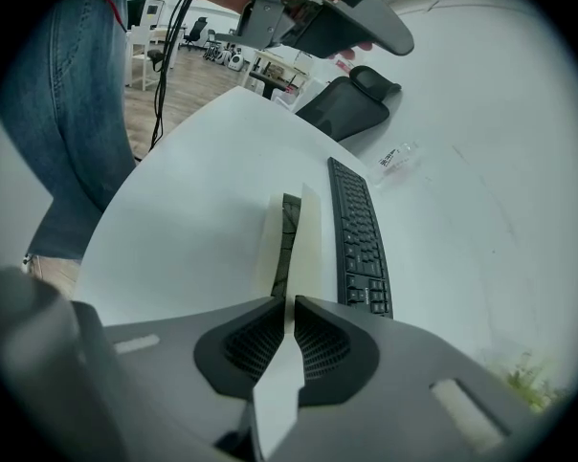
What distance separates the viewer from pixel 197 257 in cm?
12.1

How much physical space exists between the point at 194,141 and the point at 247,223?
14.9 cm

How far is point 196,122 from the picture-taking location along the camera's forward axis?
180 millimetres

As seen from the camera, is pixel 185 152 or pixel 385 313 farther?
pixel 385 313

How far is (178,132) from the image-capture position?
0.16m

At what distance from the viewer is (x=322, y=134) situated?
42.8cm

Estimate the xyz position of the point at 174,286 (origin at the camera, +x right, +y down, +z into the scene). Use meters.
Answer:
(-0.098, 0.048, 0.101)

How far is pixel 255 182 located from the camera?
19.4 cm

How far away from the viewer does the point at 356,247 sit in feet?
0.75

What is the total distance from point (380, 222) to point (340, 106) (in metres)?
0.71

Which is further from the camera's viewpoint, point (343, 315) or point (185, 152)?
point (185, 152)

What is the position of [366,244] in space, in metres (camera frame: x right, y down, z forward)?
(0.142, 0.025, 0.246)

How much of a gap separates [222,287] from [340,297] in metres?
0.15

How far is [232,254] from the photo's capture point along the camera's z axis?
0.14m

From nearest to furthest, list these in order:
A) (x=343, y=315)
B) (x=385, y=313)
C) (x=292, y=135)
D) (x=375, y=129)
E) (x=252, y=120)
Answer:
(x=343, y=315), (x=385, y=313), (x=252, y=120), (x=292, y=135), (x=375, y=129)

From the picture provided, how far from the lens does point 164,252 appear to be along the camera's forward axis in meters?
0.11

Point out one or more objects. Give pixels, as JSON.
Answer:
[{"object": "case", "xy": [310, 239]}]

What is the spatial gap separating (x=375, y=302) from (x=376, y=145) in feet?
2.16
